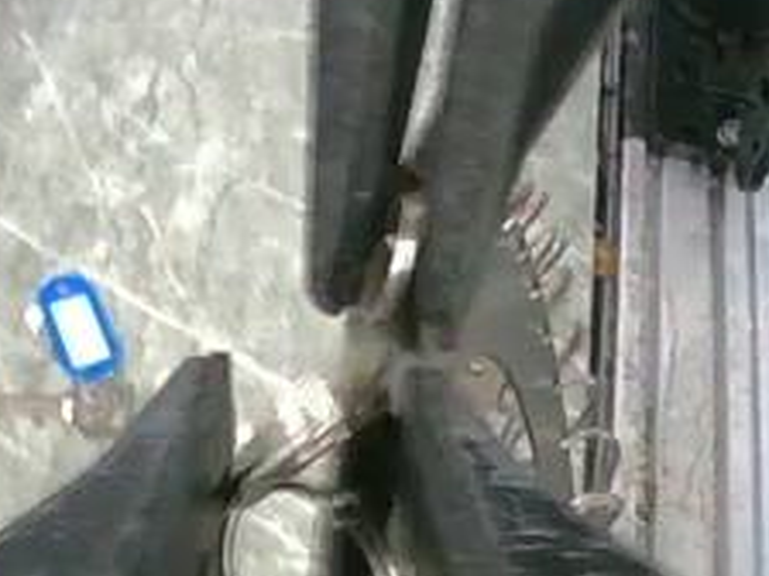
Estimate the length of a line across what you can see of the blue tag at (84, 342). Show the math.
True size ≈ 4.4 cm
Opposite edges: (66, 276), (95, 379)
Apparent size = √((95 - 66)² + (379 - 276)²) = 107 px
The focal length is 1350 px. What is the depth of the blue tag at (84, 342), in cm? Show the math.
Distance from the camera = focal length × true size / apparent size = 1350 × 4.4 / 107 = 55.5 cm
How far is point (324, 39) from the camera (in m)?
0.147
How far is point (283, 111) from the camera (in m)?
0.598
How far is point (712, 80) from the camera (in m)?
0.627
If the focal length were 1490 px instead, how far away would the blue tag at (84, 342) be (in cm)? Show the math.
Distance from the camera = focal length × true size / apparent size = 1490 × 4.4 / 107 = 61.3 cm
